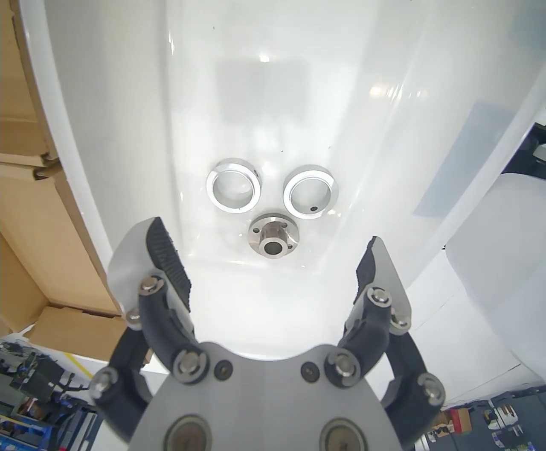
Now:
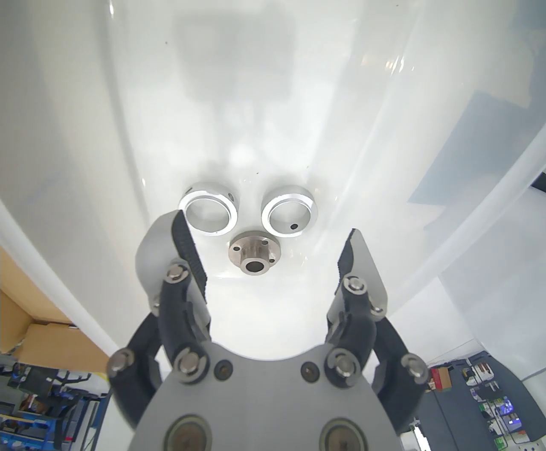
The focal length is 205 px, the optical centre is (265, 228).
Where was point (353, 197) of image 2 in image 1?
[373, 181]
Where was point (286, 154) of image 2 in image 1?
[310, 133]
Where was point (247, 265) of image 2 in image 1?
[266, 246]
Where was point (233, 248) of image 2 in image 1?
[252, 230]
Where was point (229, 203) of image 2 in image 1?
[253, 177]
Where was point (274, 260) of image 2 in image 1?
[293, 246]
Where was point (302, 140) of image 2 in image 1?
[326, 119]
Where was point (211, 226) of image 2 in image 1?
[234, 202]
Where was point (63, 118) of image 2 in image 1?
[116, 90]
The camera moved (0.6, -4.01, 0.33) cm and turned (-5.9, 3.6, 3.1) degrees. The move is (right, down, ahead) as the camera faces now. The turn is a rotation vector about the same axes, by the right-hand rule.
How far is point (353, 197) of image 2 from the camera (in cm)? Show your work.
In image 1: (373, 181)
Lens distortion: small
Corrected for the turn = (373, 181) rotated by (5.9, -3.6, -3.1) degrees = (357, 154)
Shift in y = 154 - 197 = -43 px
Pixels from centre = 154 - 228 = -74 px
Depth = (focal length * move down - pixels from centre * move ahead) / shift = (205 * (-4.01) - (-74) * 0.33) / (-43) = (-822.05 - (-24.42)) / (-43) = -797.63 / (-43) = 18.5 cm
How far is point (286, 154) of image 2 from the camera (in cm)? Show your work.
In image 1: (310, 133)
Lens distortion: small
Corrected for the turn = (310, 133) rotated by (5.9, -3.6, -3.1) degrees = (293, 105)
Shift in y = 105 - 154 = -49 px
Pixels from centre = 105 - 228 = -123 px
Depth = (focal length * move down - pixels from centre * move ahead) / shift = (205 * (-4.01) - (-123) * 0.33) / (-49) = (-822.05 - (-40.59)) / (-49) = -781.46 / (-49) = 15.9 cm
